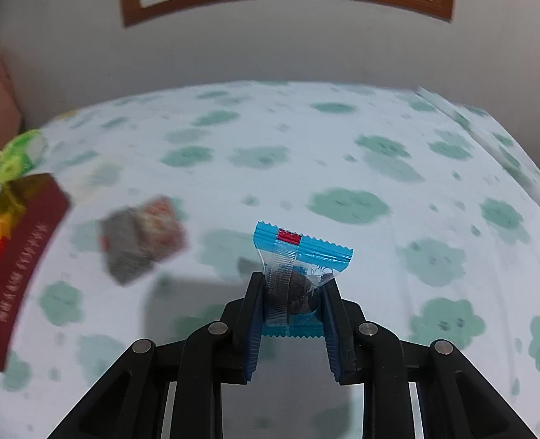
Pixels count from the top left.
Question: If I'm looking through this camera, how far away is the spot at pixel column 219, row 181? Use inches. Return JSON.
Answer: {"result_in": 9.7}

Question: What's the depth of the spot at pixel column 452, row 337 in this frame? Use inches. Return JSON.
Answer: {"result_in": 4.9}

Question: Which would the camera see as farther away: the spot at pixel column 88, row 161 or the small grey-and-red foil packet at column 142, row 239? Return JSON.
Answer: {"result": "spot at pixel column 88, row 161"}

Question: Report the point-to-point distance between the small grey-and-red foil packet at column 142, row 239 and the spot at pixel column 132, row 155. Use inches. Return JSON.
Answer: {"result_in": 7.5}

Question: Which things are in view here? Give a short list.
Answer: Gripper fingers, small wrapped packet, blurry grey-and-red item, dark red box, bright green item, floral tablecloth

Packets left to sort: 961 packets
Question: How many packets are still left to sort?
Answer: 961 packets

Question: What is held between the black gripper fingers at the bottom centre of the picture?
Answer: It is a small, partly clear wrapped packet with blue edges and something dark inside.

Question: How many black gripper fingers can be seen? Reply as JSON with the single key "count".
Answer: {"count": 2}

